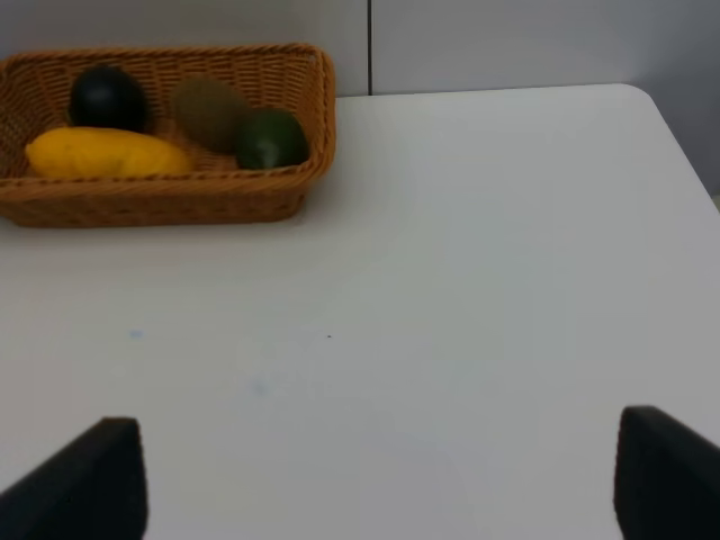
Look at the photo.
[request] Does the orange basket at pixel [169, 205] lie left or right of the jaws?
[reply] Pretty sure it's left.
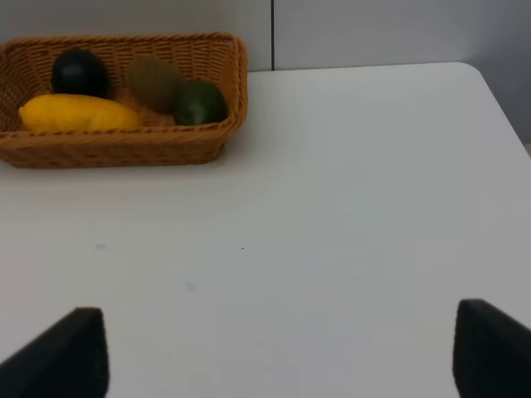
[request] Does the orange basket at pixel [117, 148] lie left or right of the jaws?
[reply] Pretty sure it's left.
